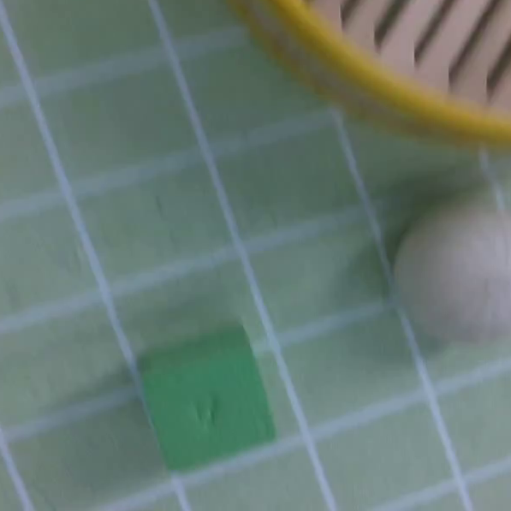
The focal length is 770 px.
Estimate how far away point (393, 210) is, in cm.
27.8
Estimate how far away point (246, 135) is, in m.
0.269
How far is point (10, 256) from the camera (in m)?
0.257
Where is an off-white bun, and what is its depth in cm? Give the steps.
Location: (472, 255)
Edges: (471, 202), (471, 341)
Size in pixels = 341 - 202 = 139 px
Real size: about 4.9 cm
Distance = focal length * real size / size in pixels = 770 * 4.9 / 139 = 27.1 cm
